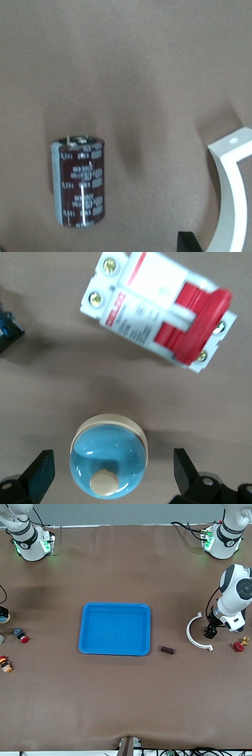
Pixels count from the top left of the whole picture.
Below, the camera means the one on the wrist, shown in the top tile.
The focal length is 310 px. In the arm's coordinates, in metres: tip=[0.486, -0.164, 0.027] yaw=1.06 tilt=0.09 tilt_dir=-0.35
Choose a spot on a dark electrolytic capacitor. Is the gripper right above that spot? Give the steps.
Dark electrolytic capacitor: at (80, 180)
Going straight down, the gripper lands at: (89, 218)
Error right in the picture ~ -0.002 m
Error up in the picture ~ 0.037 m
Picture right, in the arm's axes = (cos(yaw), sin(yaw)) = (cos(1.06), sin(1.06)) = (0.489, 0.872)
Picture up, in the arm's axes = (-sin(yaw), cos(yaw)) = (-0.872, 0.489)
Move = error right * picture right + error up * picture up = -0.002 * (0.489, 0.872) + 0.037 * (-0.872, 0.489) = (-0.033, 0.016) m
New position = tip + move = (0.486, -0.164) + (-0.033, 0.016) = (0.453, -0.148) m
Distance to move = sqrt((-0.033)**2 + 0.016**2) = 0.037 m
Lined up (within 0.02 m)? 0.037 >= 0.02, so no
